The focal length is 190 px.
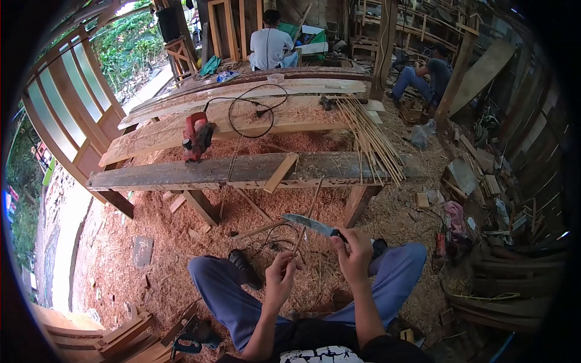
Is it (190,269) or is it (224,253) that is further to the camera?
(224,253)

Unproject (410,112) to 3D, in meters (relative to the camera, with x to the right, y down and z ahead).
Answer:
(1.329, -0.798, 1.653)

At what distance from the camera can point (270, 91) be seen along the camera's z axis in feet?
3.361

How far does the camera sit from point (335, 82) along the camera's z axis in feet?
3.377

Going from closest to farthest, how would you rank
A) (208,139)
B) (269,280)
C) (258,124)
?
(269,280), (208,139), (258,124)

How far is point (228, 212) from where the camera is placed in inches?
43.54

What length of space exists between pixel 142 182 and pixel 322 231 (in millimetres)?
867

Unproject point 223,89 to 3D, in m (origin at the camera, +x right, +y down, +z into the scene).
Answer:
(-0.450, -0.625, 1.063)

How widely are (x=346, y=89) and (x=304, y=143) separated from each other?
1.610ft

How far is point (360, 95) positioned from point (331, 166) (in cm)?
177.3

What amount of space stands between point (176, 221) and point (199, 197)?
1.555ft

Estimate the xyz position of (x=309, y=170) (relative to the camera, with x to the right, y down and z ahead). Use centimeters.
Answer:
(6.5, -5.0, 65.9)

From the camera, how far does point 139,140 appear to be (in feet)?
2.948

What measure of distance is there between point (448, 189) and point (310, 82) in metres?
1.390

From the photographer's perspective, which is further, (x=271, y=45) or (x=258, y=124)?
(x=271, y=45)

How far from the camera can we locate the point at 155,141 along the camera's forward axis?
0.863 meters

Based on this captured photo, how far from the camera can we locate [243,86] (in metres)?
1.044

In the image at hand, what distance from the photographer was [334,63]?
6.865 ft

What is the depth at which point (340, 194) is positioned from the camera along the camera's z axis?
1.106 metres

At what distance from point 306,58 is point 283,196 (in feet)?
7.967

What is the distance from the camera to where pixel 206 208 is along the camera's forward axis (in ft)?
3.136

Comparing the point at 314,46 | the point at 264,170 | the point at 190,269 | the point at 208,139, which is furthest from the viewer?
the point at 314,46
